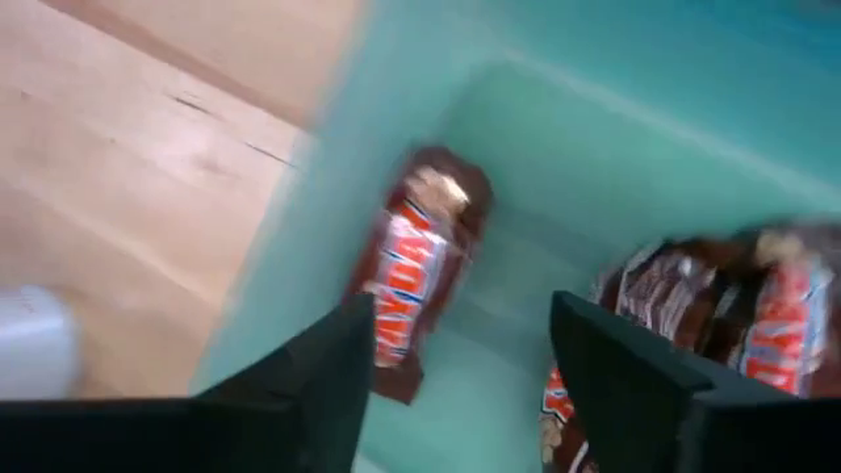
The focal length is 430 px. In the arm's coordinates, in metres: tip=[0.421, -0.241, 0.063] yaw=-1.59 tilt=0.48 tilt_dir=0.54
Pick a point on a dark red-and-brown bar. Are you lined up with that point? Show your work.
Dark red-and-brown bar: pixel (414, 270)
Going straight down, the gripper lands at: (497, 291)
Error right in the picture: about -0.024 m
Error up in the picture: about 0.009 m
Picture right, in the arm's axes = (cos(yaw), sin(yaw)) = (cos(-1.59), sin(-1.59)) = (-0.019, -1.000)
Picture up, in the arm's axes = (-sin(yaw), cos(yaw)) = (1.000, -0.019)
Move = error right * picture right + error up * picture up = -0.024 * (-0.019, -1.000) + 0.009 * (1.000, -0.019) = (0.009, 0.024) m
Goal = tip + move = (0.421, -0.241) + (0.009, 0.024) = (0.430, -0.217) m
Length of the move = sqrt(0.009^2 + 0.024^2) = 0.026 m
Lined up (within 0.02 m)? 0.026 >= 0.02, so no
